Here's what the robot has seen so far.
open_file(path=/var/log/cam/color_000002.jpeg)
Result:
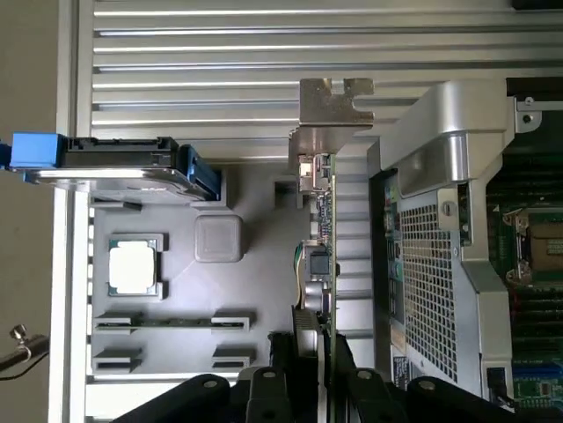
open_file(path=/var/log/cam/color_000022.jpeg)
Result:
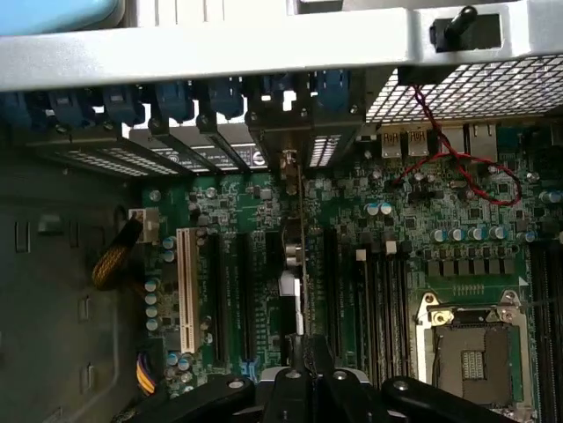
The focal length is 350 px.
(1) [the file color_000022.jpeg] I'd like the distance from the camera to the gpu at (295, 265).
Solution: 0.191 m
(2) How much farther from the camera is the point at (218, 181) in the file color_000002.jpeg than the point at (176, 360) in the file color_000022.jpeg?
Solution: 0.068 m
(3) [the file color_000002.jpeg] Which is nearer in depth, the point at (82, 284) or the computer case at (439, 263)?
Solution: the computer case at (439, 263)
